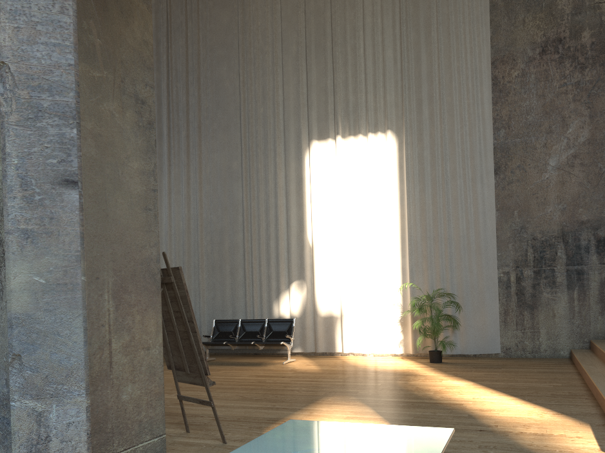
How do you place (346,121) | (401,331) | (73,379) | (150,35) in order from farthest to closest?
(346,121) → (401,331) → (150,35) → (73,379)

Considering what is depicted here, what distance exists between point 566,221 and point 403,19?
493 centimetres

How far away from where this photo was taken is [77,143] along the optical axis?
8.80 ft

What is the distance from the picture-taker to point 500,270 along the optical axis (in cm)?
1044

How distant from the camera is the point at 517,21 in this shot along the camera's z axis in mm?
10839

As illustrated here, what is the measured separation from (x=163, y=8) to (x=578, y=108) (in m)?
9.12

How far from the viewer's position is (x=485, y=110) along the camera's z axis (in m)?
10.7

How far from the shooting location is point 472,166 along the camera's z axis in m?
10.7

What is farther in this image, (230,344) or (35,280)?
(230,344)

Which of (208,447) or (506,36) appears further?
(506,36)

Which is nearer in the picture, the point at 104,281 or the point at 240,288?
the point at 104,281

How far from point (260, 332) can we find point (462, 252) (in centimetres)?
418

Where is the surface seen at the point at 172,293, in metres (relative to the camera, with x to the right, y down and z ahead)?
(-1.10, 0.57, 4.80)

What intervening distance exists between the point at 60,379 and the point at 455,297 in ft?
26.9

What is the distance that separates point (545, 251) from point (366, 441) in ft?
28.3

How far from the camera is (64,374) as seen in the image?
2512 mm

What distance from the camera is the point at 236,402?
6.63 metres

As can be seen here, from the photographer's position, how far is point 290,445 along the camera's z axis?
2.61m

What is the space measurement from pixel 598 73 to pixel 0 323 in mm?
10250

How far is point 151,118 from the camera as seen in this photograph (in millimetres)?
4512

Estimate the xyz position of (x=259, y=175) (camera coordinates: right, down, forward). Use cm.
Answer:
(-90, -106, 1230)

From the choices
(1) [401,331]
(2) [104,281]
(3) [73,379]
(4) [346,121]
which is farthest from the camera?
(4) [346,121]

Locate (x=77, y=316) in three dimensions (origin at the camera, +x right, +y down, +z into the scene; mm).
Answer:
(-1027, 413, 2571)
